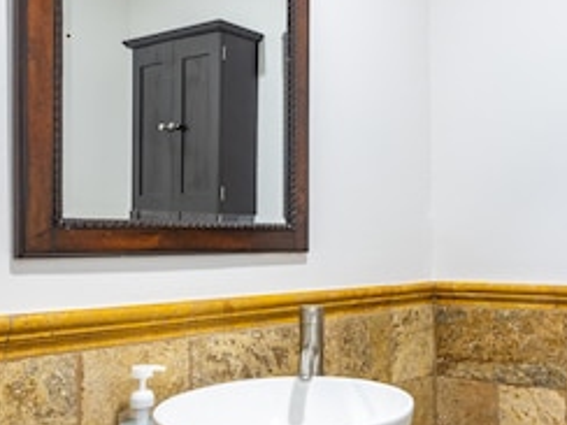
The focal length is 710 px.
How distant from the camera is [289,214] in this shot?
70.1 inches

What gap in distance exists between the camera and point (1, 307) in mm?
1316

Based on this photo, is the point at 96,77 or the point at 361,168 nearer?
the point at 96,77

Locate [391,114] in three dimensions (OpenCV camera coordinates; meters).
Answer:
(0.33, -0.29, 2.12)

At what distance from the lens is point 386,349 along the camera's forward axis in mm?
2001

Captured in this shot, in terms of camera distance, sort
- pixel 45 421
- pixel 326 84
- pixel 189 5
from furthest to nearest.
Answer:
pixel 326 84, pixel 189 5, pixel 45 421

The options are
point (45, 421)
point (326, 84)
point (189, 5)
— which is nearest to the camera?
point (45, 421)

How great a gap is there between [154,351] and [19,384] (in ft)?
0.83

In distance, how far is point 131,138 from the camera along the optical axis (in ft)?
4.95

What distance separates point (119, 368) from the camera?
4.73 feet

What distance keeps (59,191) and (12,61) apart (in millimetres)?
226

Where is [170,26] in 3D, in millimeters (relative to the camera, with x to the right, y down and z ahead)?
(-214, -380, 1580)

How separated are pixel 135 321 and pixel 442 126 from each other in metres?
1.20

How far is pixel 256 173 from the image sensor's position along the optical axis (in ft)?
5.69

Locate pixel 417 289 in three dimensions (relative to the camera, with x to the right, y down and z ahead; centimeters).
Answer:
(41, 23, 212)

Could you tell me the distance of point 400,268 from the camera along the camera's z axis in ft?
6.92

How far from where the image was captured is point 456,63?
2.20 meters

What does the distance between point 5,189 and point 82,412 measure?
0.41 m

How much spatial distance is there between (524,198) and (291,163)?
0.71 m

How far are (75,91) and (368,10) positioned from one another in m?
0.94

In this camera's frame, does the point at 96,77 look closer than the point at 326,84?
Yes

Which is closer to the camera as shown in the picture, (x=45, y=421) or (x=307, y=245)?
(x=45, y=421)

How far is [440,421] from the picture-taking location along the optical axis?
2133 millimetres
